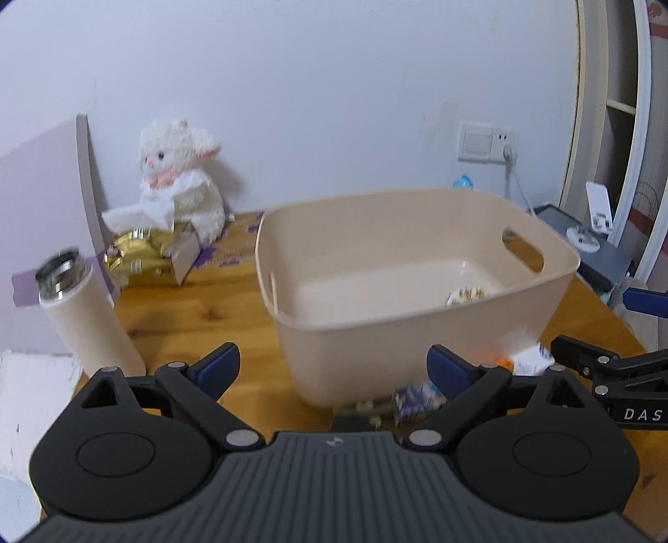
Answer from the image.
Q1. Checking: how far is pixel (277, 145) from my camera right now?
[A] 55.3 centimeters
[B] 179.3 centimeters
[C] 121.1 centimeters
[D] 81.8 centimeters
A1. A

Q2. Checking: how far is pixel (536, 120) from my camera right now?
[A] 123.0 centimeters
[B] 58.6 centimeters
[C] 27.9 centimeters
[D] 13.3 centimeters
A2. B

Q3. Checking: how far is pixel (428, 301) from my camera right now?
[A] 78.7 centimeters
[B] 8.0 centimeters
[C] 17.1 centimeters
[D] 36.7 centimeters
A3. D

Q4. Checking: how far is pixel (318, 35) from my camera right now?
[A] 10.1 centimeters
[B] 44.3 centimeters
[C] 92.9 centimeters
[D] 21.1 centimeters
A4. B

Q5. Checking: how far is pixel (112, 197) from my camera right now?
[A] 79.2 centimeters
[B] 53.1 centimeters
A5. B

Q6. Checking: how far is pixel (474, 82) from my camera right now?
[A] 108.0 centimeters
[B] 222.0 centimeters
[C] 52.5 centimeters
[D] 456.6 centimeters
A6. C

